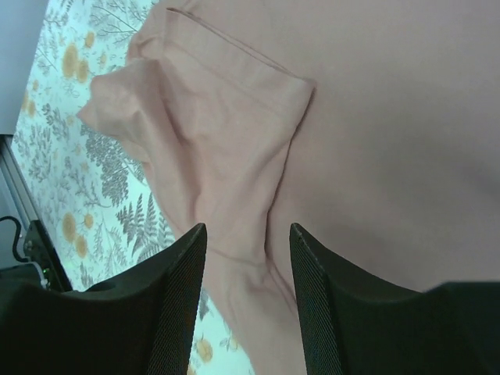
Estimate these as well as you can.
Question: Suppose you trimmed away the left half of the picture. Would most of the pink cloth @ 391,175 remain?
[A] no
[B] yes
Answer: [B]

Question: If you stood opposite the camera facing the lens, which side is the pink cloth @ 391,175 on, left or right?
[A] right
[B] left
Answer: [B]

